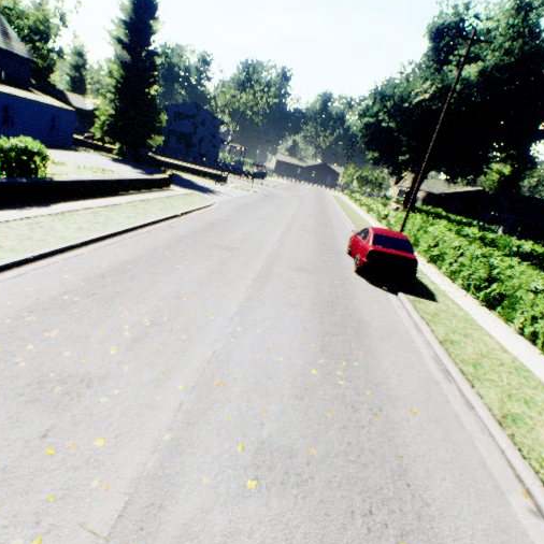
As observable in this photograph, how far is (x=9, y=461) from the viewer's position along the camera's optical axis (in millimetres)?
2977

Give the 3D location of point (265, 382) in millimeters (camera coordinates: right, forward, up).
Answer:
(-121, 5144, -1629)

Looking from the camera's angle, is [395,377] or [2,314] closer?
[2,314]

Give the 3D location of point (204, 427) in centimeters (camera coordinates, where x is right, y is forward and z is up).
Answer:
(-80, 400, -181)

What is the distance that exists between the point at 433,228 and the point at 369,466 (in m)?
18.1

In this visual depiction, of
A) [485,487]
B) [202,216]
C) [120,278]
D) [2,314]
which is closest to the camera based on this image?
[485,487]

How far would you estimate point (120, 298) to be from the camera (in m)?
6.38

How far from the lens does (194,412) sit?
4.17 metres

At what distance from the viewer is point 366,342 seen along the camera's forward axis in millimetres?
7416

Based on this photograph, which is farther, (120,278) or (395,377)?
(120,278)

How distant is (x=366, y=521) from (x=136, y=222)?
10647 mm

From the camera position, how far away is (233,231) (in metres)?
14.4

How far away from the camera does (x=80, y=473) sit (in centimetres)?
307

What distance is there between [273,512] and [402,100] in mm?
40651

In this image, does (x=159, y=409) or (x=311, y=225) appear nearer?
(x=159, y=409)

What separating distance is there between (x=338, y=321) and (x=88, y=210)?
360 inches

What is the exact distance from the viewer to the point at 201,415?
13.6 ft

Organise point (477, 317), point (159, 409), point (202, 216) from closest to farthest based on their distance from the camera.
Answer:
point (159, 409) < point (477, 317) < point (202, 216)

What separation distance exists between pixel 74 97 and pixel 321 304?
7151 centimetres

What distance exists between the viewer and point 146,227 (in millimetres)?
11663

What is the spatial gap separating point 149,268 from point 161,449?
210 inches

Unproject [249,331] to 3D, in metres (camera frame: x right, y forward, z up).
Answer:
(-0.44, 6.49, -1.12)

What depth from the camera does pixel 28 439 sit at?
3228 millimetres
